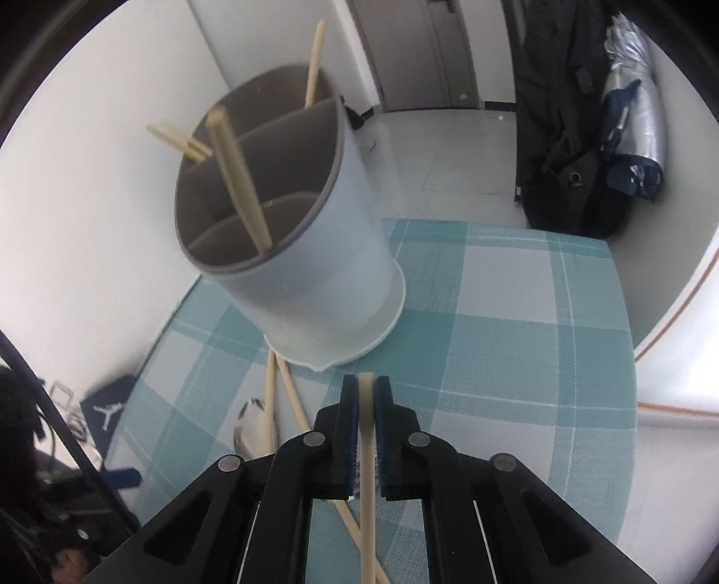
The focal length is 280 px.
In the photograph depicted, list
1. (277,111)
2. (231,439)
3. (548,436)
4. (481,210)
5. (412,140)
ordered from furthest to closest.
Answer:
1. (412,140)
2. (481,210)
3. (231,439)
4. (277,111)
5. (548,436)

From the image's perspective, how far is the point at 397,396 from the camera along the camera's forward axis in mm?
159

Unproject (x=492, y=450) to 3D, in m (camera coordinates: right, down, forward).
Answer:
(0.067, 0.074, 0.124)

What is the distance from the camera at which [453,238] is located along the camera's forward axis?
8.94 inches

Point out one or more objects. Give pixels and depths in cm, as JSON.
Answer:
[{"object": "black bag", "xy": [571, 135], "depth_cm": 21.4}, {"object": "chopstick", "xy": [367, 472], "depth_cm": 10.2}]

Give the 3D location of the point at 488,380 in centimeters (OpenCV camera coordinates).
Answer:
(7.1, 4.0, 14.9)

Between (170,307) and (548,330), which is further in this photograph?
(170,307)

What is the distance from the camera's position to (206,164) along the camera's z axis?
0.430ft

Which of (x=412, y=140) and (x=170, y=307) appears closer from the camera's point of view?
(x=170, y=307)

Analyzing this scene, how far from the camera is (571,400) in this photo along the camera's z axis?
12.3cm

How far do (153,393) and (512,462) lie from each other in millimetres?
298

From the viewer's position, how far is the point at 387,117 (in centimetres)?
187.7

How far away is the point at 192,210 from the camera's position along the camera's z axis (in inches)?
5.16

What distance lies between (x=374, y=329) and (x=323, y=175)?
0.10 metres

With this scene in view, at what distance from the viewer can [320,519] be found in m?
0.12

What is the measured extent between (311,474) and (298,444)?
1.1 centimetres

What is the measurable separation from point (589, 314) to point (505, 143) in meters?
1.54

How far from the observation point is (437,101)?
1769 millimetres
